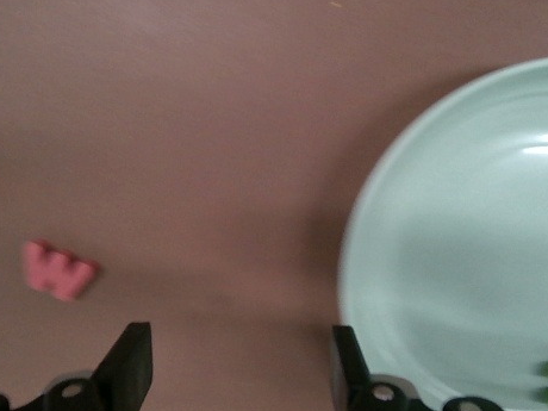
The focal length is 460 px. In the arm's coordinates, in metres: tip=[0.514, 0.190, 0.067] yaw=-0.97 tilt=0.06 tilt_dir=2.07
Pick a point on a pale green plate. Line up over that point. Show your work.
Pale green plate: pixel (497, 255)
Going straight down, the gripper lands at: (259, 279)
Gap right in the picture ≈ 0.117 m
Gap up in the picture ≈ 0.013 m
Picture right, in the arm's axes = (cos(yaw), sin(yaw)) = (cos(-0.97), sin(-0.97)) = (0.565, -0.825)
Picture up, in the arm's axes = (-sin(yaw), cos(yaw)) = (0.825, 0.565)
Move = gap right × picture right + gap up × picture up = 0.117 × (0.565, -0.825) + 0.013 × (0.825, 0.565) = (0.077, -0.089) m
Target = tip + move = (0.514, 0.190) + (0.077, -0.089) = (0.591, 0.101) m
Distance to move = √(0.077² + (-0.089)²) = 0.118 m
Lined up before the move (within 0.02 m)? 0.118 ≥ 0.02, so no
